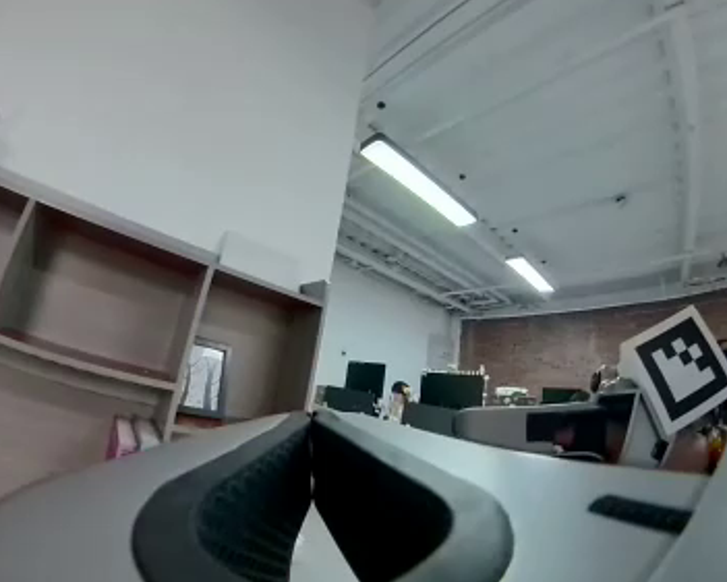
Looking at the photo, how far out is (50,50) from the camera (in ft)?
1.136

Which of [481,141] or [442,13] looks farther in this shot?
[481,141]

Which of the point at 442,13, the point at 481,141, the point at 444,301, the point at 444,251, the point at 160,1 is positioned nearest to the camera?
the point at 160,1

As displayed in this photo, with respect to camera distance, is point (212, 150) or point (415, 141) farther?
point (415, 141)

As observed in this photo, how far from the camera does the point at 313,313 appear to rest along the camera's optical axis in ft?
2.133

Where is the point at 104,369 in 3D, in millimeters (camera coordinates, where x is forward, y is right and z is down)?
(347, -361, 121)

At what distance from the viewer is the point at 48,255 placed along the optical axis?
38.0 cm

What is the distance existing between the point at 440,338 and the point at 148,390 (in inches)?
206.20

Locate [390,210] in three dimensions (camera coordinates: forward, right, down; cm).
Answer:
(318.5, 29.1, -83.3)

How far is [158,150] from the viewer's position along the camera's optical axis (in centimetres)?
53.0

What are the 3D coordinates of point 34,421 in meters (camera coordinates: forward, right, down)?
(0.335, -0.539, 0.240)

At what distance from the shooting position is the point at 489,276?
4.498 m

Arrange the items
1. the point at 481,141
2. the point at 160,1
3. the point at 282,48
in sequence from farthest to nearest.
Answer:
the point at 481,141
the point at 282,48
the point at 160,1

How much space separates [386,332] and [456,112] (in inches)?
129.64

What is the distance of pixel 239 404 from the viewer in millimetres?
615

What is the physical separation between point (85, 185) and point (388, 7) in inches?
67.43

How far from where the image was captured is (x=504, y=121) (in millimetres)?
1977

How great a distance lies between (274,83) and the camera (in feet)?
2.505

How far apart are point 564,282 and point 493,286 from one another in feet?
3.668

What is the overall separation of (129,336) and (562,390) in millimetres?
4831

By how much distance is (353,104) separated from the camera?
3.262 feet

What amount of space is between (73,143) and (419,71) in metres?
1.907
